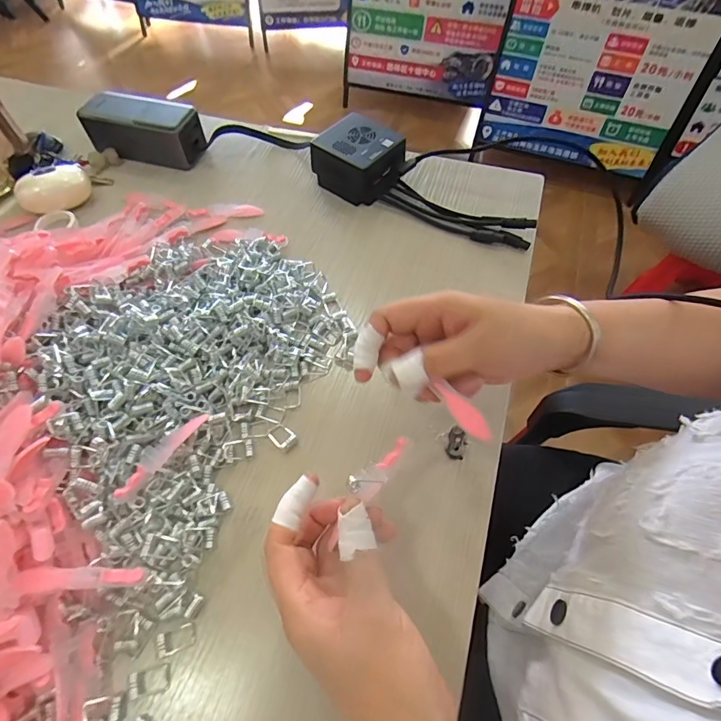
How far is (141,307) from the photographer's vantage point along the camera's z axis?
0.37m

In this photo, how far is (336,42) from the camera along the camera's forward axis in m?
2.03

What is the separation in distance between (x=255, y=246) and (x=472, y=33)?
1613 mm

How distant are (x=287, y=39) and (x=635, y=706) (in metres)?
2.58

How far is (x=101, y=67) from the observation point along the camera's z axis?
1.93 m

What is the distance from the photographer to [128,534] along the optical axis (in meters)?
0.29

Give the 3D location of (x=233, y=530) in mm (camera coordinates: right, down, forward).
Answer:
(-89, 119, 305)

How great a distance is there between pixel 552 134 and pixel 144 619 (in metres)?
1.67

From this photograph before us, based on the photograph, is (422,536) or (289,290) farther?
(289,290)

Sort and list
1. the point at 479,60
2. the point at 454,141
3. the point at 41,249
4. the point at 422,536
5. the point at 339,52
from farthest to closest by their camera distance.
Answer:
the point at 339,52
the point at 454,141
the point at 479,60
the point at 41,249
the point at 422,536

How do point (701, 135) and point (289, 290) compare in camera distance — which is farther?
point (701, 135)

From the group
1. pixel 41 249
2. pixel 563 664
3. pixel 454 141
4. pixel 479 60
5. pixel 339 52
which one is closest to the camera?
pixel 563 664

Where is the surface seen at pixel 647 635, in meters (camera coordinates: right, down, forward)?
(0.136, 0.130, 0.211)

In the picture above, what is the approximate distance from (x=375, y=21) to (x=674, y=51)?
38.77 inches

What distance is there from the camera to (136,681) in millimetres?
258

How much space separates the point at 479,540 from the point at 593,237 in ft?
4.59

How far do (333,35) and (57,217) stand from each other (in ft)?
6.73

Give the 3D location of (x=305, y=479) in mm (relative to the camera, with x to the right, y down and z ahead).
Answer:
(-33, 70, 258)

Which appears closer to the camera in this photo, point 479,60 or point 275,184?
point 275,184

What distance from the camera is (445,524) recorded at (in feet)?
1.01

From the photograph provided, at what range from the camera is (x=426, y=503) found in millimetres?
314

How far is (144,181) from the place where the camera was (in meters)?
0.50

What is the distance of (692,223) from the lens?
97.2 centimetres
